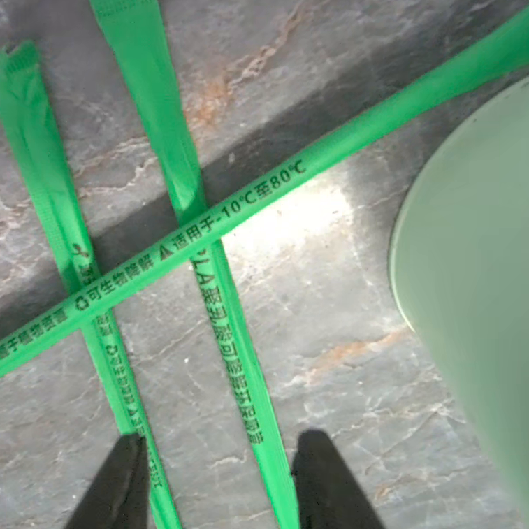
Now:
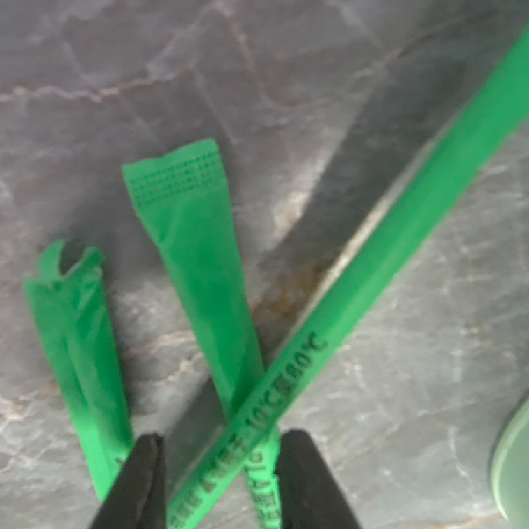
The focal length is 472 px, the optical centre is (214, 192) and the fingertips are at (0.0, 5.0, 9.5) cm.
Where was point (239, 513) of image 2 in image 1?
[195, 328]
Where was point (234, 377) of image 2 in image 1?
[180, 176]
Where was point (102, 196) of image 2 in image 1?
[68, 17]
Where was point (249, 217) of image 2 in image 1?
[173, 35]
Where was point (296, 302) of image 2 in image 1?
[215, 110]
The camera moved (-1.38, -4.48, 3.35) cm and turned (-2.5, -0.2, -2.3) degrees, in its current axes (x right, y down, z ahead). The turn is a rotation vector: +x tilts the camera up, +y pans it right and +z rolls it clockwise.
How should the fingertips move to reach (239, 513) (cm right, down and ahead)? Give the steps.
Same point in image 1: (195, 328)
Lens distortion: small
Without the rotation = (195, 328) rotated by (2.5, 0.2, 2.3) degrees = (192, 305)
Shift in y = 305 - 513 = -208 px
Pixels from centre = 305 - 192 = 113 px
Depth = (focal length · move down - pixels from centre · move ahead) / shift = (472 · (-4.48) - 113 · 3.35) / (-208) = (-2114.56 - 378.55) / (-208) = -2493.11 / (-208) = 12.0 cm
Right of the camera ≈ 0.6 cm
Down from the camera ≈ 7.6 cm
Offset = (right, down, depth) - fingertips = (0.6, 7.6, 12.0) - (0.0, 5.0, 9.5) = (0.6, 2.6, 2.5) cm
Between the fingers? no
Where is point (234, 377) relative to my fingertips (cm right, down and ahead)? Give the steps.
Same point in image 1: (180, 176)
Lens distortion: small
Without the rotation = (180, 176) rotated by (2.5, 0.2, 2.3) degrees = (183, 154)
Shift in y = 154 - 377 = -223 px
Pixels from centre = 154 - 192 = -38 px
Depth = (focal length · move down - pixels from centre · move ahead) / shift = (472 · (-4.48) - (-38) · 3.35) / (-223) = (-2114.56 - (-127.3)) / (-223) = -1987.26 / (-223) = 8.9 cm
Right of the camera ≈ 0.4 cm
Down from the camera ≈ 3.3 cm
Offset = (right, down, depth) - fingertips = (0.4, 3.3, 8.9) - (0.0, 5.0, 9.5) = (0.4, -1.7, -0.6) cm
Between the fingers? no
